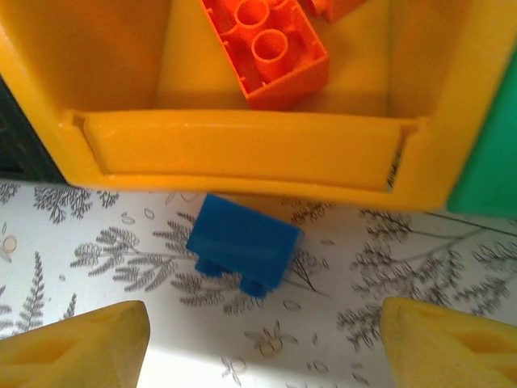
[INFO] tool tip to the orange bin at x=243, y=149: 49 mm.
[INFO] the green bin at x=494, y=154 lateral side vs the fingertips: Right.
[INFO] lateral and vertical end effector move to the blue brick at x=243, y=251: 6 mm left, 16 mm up.
[INFO] fingers-to-green bin at x=494, y=154 vertical offset, gripper frame: 49 mm up.
